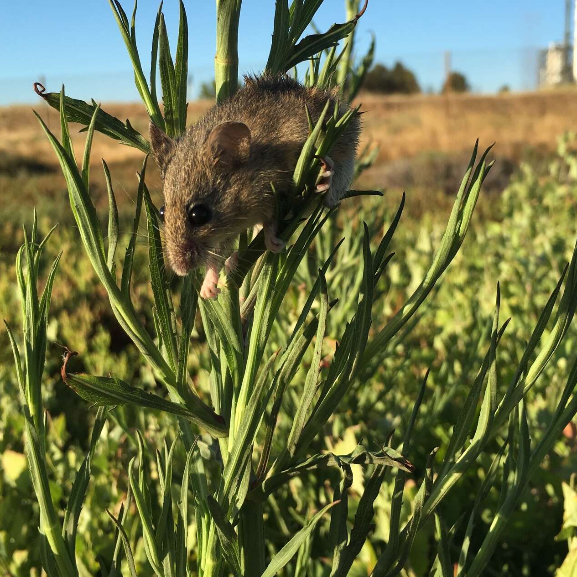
Prompt: Where along the depth axis is the green plant stem at (227, 48), counting from the camera? Don't use digits.
Response: two hundred seventy-nine millimetres

Prompt: Where along the depth axis is the narrow green leaf at (137, 398), counting from the camera? Don't use digits.
Response: two hundred forty-six millimetres

Prompt: Where along the depth axis is the spot at (185, 182), counting from the camera? Don't use digits.
Response: three hundred twenty-one millimetres

Prompt: Where along the depth axis is the spot at (315, 485), counting from the camera? Don't use digits.
Response: five hundred millimetres

Prompt: Where along the depth axis is the spot at (175, 90), counting from the camera? Don't use digits.
Response: two hundred seventy-nine millimetres

Prompt: Where along the depth axis is the spot at (202, 290), counting from the camera? Don't use digits.
Response: two hundred seventy-seven millimetres

Prompt: What's the as-the-crow-flies distance from the narrow green leaf at (137, 398) to the spot at (175, 90)? Don't use digits.
Response: ninety-eight millimetres

